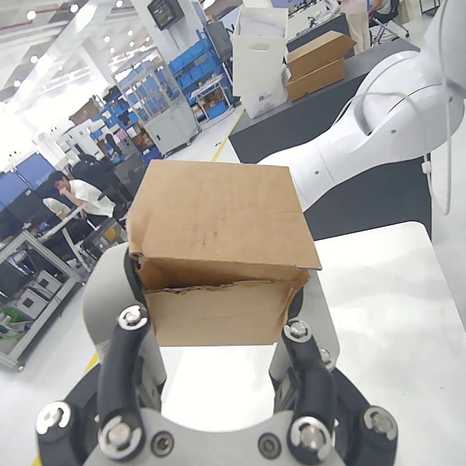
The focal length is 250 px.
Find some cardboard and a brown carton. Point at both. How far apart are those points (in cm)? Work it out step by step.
Cardboard: pixel (221, 244), depth ≈ 10.2 cm
Brown carton: pixel (328, 74), depth ≈ 90.6 cm
Offset in the image plane ≈ 83.2 cm
Depth offset = 90.6 − 10.2 = 80.4 cm
Total distance = √(offset in the image plane² + depth offset²) = √(83.2² + 80.4²) = 115.7 cm
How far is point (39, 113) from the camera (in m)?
6.114
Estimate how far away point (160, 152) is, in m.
6.154
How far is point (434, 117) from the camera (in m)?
0.271
